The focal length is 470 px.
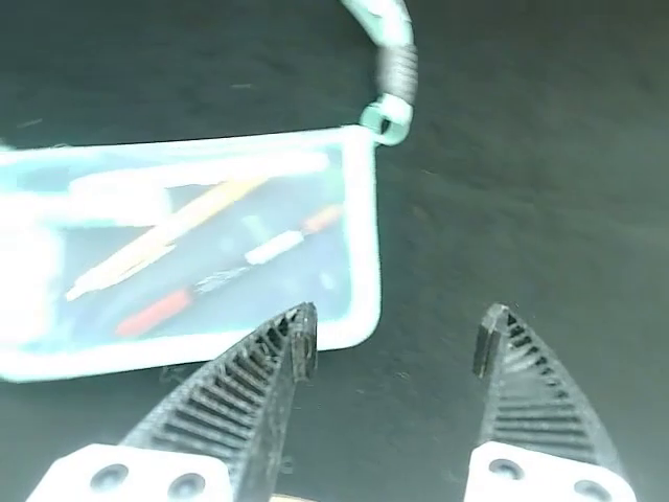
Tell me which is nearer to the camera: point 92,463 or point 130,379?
point 92,463

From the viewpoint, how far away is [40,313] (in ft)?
0.903

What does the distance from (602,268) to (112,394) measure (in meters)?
0.309

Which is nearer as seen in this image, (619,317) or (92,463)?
(92,463)

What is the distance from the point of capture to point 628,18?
0.338 meters

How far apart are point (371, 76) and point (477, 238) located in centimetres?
13.0

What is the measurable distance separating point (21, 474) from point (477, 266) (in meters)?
0.292

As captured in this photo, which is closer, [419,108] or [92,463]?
[92,463]

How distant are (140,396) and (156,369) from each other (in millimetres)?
17

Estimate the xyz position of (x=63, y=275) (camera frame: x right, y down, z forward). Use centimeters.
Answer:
(-16.8, 1.5, 28.0)

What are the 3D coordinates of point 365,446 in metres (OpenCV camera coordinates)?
(0.011, 0.114, 0.276)

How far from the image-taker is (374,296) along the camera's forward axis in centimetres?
29.0

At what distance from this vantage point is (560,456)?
0.270ft

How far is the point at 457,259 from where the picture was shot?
299mm

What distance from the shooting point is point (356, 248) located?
0.295 m

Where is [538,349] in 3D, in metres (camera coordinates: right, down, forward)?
(0.045, 0.023, 0.112)

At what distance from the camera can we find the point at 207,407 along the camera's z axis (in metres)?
0.097

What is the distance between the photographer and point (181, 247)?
288 mm

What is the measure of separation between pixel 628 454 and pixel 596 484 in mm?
263

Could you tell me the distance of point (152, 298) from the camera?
0.924 ft

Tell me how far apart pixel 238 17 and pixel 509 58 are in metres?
0.188
